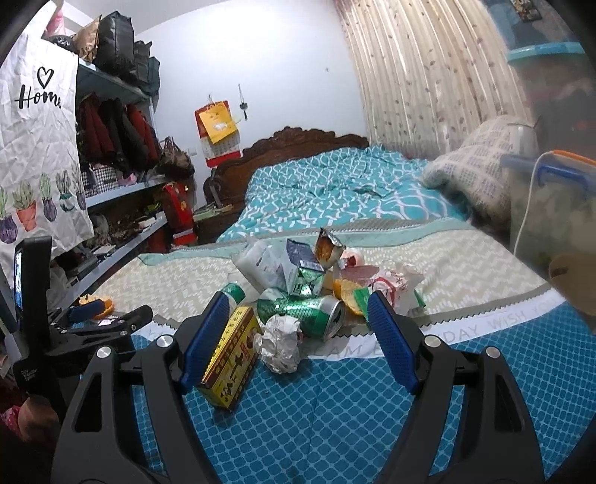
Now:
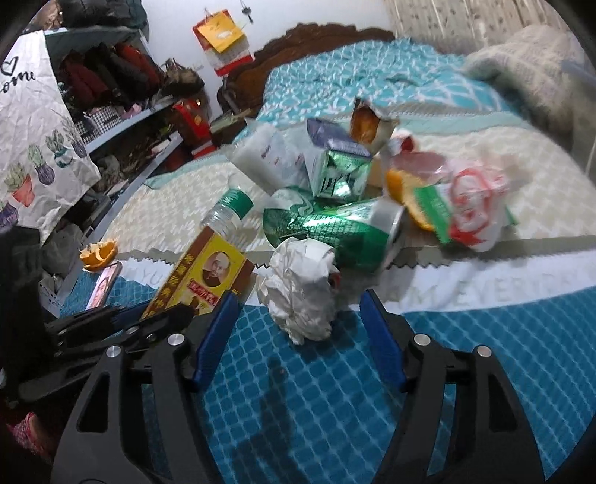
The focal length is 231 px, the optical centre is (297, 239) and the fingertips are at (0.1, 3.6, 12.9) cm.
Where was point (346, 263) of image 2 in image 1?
[306, 331]
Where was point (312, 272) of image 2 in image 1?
[289, 329]
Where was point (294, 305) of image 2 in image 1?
[277, 347]
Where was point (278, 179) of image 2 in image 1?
[265, 281]
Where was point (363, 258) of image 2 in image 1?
[315, 328]
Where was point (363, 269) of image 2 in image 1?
[316, 336]
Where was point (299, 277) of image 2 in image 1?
[282, 332]
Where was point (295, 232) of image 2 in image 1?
[278, 312]
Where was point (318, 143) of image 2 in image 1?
[293, 261]
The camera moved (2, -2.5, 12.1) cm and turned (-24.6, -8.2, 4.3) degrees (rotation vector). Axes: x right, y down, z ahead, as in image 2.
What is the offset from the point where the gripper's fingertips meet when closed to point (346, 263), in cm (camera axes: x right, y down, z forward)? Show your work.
Same point in image 1: (306, 331)
Lens distortion: too large to triangulate
Estimated depth ~ 14.5 cm
Right of the camera = (x - centre x) * depth / focal length = (346 - 297) * 14.5 / 231 = 3.1 cm
Down from the camera = (y - centre y) * depth / focal length = (263 - 239) * 14.5 / 231 = 1.5 cm
From the fingertips = (right, down, depth) - fingertips = (3.1, 1.5, 14.5) - (0.1, 3.6, 12.9) = (3.0, -2.1, 1.6) cm
Would the fingertips close on that exact spot? no
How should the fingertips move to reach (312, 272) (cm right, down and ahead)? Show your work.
Same point in image 1: (289, 329)
Lens distortion: too large to triangulate
Estimated depth ~ 11.2 cm
Right of the camera = (x - centre x) * depth / focal length = (312 - 297) * 11.2 / 231 = 0.7 cm
Down from the camera = (y - centre y) * depth / focal length = (272 - 239) * 11.2 / 231 = 1.6 cm
From the fingertips = (right, down, depth) - fingertips = (0.7, 1.6, 11.2) - (0.1, 3.6, 12.9) = (0.6, -2.0, -1.7) cm
Would the fingertips close on that exact spot? no
